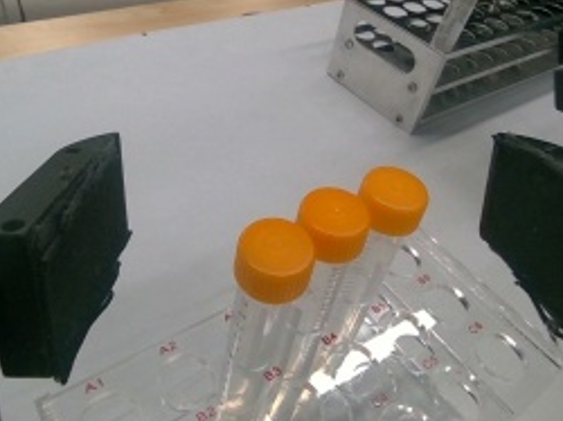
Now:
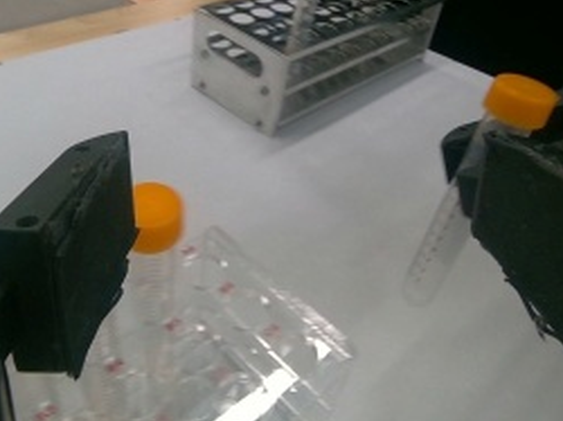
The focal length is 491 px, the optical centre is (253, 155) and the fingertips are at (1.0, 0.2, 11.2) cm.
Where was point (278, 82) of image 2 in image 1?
[429, 79]
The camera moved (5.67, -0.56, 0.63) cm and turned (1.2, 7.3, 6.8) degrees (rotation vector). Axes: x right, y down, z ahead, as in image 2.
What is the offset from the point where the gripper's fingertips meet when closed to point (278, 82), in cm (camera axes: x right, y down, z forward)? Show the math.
Same point in image 1: (429, 79)
Lens distortion: small
With the camera's turn undone = (429, 79) rotated by (-1.2, -7.3, -6.8) degrees = (352, 76)
Shift in x = 352 − 278 = 74 px
Pixels from centre = 352 − 253 = 99 px
Depth = (focal length × move right − pixels from centre × move ahead) / shift = (491 × 5.67 − 99 × 0.63) / 74 = (2783.97 − 62.37) / 74 = 2721.6 / 74 = 36.8 cm
Right of the camera = (x − centre x) × depth / focal length = (278 − 253) × 36.8 / 491 = 1.9 cm
Down from the camera = (y − centre y) × depth / focal length = (82 − 155) × 36.8 / 491 = -5.5 cm
Offset = (right, down, depth) − fingertips = (1.9, -5.5, 36.8) − (1.0, 0.2, 11.2) = (0.9, -5.7, 25.6) cm
Between the fingers? no
